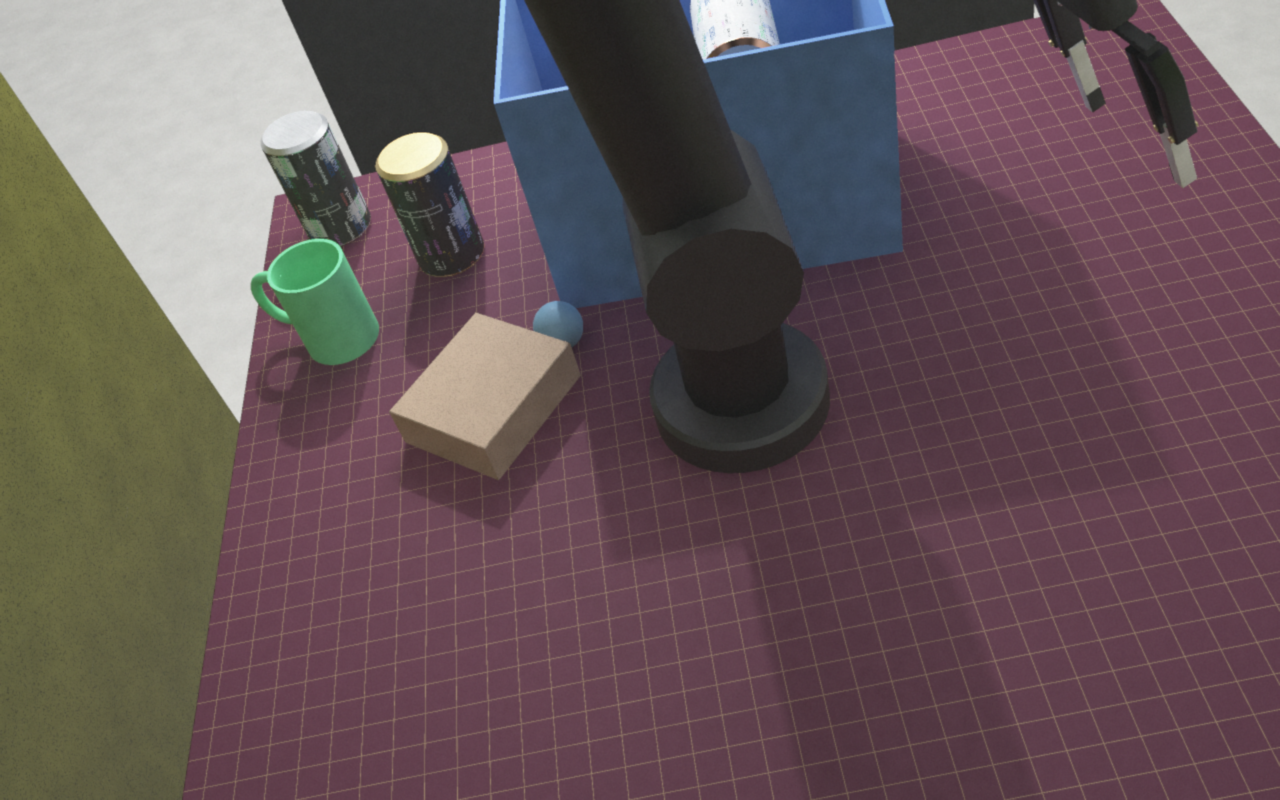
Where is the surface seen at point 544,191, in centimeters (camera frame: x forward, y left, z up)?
(97.0, 7.7, 16.8)

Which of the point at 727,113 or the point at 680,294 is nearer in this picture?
the point at 680,294

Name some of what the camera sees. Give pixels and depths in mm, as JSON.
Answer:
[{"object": "mug", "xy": [320, 307], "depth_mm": 1029}]

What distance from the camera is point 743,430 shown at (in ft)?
2.922

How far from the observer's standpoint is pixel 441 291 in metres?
1.117

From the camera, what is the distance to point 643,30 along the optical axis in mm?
662

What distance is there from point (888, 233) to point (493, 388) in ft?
1.173

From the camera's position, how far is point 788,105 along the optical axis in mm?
919

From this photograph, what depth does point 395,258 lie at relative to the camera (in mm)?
1163

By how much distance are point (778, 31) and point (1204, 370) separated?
18.62 inches

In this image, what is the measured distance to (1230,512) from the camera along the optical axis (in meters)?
0.807

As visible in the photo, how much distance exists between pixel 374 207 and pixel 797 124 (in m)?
0.490

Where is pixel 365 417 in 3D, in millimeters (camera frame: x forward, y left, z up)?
(1027, 234, -15)

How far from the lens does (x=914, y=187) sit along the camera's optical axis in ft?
3.561

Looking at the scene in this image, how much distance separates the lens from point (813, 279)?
3.387ft

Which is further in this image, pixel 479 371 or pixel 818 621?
pixel 479 371

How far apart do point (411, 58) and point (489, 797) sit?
1078 millimetres

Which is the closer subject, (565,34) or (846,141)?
(565,34)
